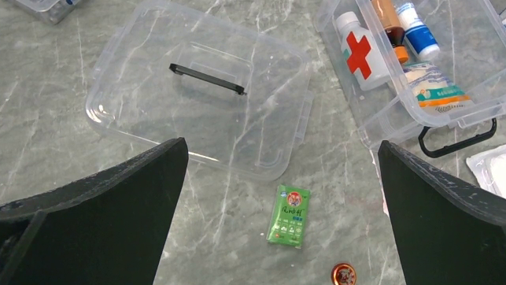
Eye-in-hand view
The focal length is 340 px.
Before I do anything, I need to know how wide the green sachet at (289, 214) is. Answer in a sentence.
The estimated width of the green sachet at (289, 214) is 3 centimetres.
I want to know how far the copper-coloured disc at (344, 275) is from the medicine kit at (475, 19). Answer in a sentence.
In the real scene, the copper-coloured disc at (344, 275) and the medicine kit at (475, 19) are separated by 33 centimetres, point to point.
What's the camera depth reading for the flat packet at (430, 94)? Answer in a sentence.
Looking through the camera, the flat packet at (430, 94) is about 40 centimetres away.
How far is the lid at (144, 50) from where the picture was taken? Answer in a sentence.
The distance between the lens and the lid at (144, 50) is 39 centimetres.
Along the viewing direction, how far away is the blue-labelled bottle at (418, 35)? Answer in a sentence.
The distance from the camera to the blue-labelled bottle at (418, 35) is 46 centimetres.
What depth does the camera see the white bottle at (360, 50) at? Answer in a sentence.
From the lens, the white bottle at (360, 50) is about 39 centimetres away.
